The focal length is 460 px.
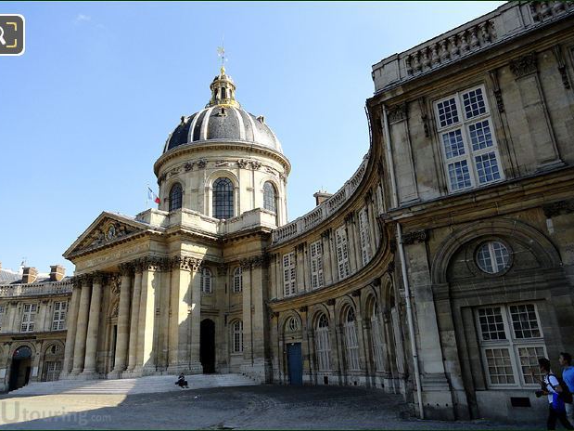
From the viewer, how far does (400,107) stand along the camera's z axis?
49.8 ft

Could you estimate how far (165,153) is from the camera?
4164cm

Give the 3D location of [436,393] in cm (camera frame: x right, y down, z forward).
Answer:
(394, 469, 1230)

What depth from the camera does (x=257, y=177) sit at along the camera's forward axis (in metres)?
40.5

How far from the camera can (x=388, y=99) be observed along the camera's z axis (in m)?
15.3

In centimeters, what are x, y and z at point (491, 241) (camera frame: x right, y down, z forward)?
(564, 70, 1291)

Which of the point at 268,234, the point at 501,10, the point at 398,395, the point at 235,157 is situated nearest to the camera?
the point at 501,10

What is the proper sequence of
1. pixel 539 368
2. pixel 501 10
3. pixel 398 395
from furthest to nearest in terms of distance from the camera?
pixel 398 395 > pixel 501 10 > pixel 539 368

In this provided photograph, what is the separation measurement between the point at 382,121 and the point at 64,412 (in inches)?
552

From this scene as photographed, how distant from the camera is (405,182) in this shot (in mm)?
14476

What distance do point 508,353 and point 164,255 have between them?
943 inches

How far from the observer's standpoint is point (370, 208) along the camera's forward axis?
71.2ft

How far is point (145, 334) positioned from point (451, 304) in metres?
21.8

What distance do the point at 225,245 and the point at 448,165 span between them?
73.7 feet

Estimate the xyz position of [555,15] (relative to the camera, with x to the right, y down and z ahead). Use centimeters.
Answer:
(746, -555, 1300)

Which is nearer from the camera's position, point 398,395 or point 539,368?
point 539,368

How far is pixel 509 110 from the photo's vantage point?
13.4 meters

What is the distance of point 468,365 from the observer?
12337 millimetres

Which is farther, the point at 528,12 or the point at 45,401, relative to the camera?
the point at 45,401

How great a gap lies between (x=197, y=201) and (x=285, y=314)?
13.5m

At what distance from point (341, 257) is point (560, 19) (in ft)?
53.5

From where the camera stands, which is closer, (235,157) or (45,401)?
(45,401)

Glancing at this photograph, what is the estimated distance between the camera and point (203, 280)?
33.0 metres
